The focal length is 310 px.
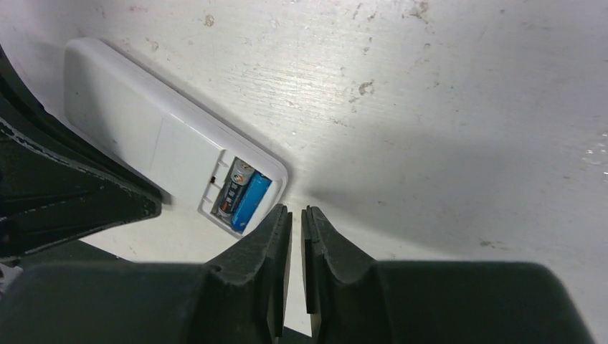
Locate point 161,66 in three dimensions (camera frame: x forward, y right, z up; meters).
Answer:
(0.162, -0.073, 0.055)

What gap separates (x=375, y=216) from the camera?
0.513 ft

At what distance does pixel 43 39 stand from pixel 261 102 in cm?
14.5

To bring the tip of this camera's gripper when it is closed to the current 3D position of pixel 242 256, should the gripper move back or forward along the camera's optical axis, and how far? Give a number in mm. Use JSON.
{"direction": "back", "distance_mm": 67}

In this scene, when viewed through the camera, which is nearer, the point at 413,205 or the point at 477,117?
the point at 477,117

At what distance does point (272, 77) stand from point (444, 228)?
0.11m

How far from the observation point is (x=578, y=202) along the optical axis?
0.396 feet

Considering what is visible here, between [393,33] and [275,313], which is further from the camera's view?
[393,33]

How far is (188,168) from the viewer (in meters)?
0.16

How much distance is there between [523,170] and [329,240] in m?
0.09

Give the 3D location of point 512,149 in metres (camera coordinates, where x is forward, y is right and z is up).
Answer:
(0.121, 0.082, 0.009)

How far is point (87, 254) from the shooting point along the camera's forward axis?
28.1 cm

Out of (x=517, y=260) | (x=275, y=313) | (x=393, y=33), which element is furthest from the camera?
(x=517, y=260)

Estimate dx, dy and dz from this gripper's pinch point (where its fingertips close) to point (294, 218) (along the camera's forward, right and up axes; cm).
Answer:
(2.6, -0.1, -0.8)

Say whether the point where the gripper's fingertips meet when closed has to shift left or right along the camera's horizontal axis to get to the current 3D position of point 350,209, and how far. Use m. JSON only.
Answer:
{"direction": "right", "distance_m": 0.028}

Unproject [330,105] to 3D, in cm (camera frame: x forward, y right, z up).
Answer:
(13.9, 1.3, 2.9)

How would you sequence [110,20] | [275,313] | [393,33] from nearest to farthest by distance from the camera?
[275,313] < [393,33] < [110,20]

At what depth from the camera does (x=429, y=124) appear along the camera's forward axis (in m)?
0.13

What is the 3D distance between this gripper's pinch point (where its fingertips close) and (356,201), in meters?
0.03

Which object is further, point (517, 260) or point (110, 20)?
point (110, 20)

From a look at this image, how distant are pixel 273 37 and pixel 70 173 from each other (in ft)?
0.41

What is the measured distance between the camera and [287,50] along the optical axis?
13.5 centimetres

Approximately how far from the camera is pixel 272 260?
8.3cm

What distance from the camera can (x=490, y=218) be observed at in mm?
136

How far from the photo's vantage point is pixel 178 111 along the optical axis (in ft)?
0.50

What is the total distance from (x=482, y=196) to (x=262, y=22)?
121 mm
